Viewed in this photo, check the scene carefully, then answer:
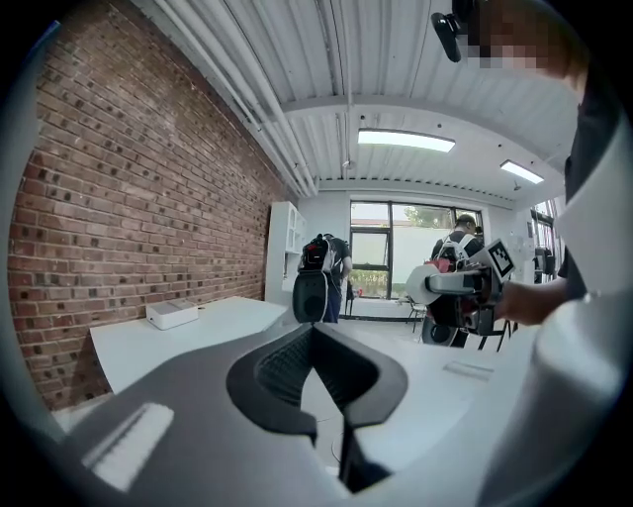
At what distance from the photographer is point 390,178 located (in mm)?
2865

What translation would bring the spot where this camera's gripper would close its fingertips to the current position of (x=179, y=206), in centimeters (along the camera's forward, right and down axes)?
(65.9, -90.6, -35.5)

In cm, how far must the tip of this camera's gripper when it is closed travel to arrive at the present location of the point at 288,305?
184.3

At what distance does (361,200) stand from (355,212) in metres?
0.326

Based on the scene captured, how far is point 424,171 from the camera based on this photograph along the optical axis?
2.386 meters

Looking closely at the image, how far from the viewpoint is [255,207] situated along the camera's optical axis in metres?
1.696

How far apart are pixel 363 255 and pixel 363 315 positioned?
1281mm

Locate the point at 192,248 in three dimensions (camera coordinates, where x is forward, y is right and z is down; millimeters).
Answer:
(906, -885, -27)

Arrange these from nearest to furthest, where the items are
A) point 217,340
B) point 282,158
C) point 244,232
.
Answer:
point 217,340 < point 244,232 < point 282,158

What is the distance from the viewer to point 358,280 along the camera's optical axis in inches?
126.33

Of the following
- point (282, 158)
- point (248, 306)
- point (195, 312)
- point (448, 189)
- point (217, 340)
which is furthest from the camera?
point (448, 189)

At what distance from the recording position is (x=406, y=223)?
3136 mm

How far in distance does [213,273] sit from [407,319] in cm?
334.9

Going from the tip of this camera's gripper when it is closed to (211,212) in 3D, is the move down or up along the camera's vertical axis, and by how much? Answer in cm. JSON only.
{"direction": "up", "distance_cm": 37.4}

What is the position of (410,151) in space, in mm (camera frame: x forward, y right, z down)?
(1917, 1571, -1647)

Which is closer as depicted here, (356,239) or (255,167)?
(255,167)

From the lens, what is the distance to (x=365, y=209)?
329.5cm

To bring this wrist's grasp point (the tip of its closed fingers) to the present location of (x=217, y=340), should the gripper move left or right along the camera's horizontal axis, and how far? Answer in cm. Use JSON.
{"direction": "left", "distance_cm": 47.5}

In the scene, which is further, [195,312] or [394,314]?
[394,314]

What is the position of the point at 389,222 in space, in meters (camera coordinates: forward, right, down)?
(3.173, 1.702, -0.673)

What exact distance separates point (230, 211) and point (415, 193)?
3.622 m

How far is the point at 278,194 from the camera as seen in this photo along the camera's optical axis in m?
2.273

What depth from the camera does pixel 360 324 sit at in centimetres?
257.3

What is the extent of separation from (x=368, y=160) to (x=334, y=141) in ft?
2.553

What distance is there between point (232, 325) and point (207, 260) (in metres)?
0.591

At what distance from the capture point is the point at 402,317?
265.2 cm

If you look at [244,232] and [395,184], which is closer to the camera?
[244,232]
